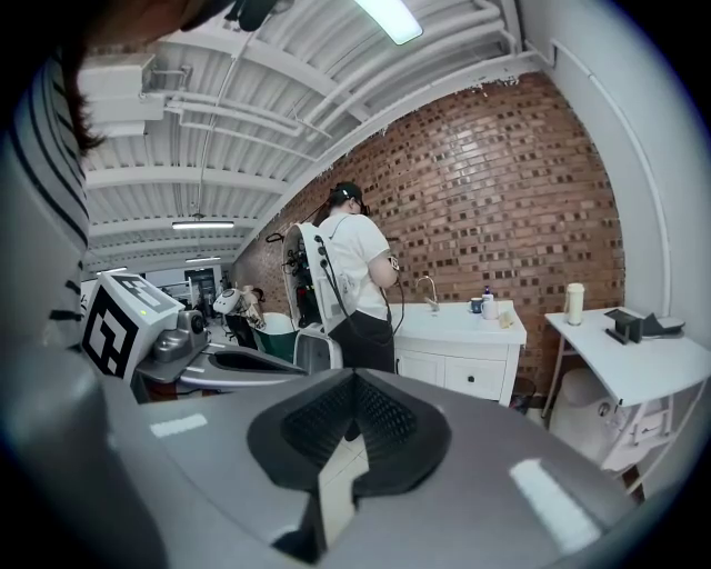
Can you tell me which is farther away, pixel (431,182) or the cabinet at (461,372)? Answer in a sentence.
Pixel (431,182) is the farther one.
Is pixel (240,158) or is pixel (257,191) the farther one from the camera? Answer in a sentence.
My answer is pixel (257,191).
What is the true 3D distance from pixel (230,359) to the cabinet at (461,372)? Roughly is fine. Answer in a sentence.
I'd say 0.9 meters.
